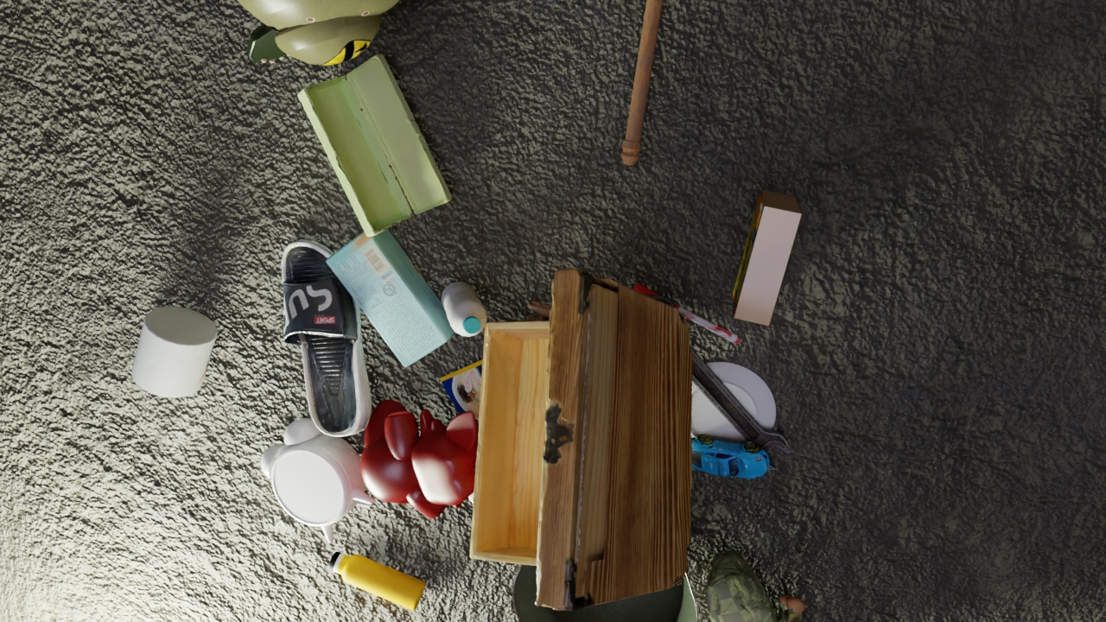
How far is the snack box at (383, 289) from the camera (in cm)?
100.8
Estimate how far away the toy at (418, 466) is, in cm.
103.4
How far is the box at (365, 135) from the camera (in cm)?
93.1
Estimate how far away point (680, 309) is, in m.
0.949
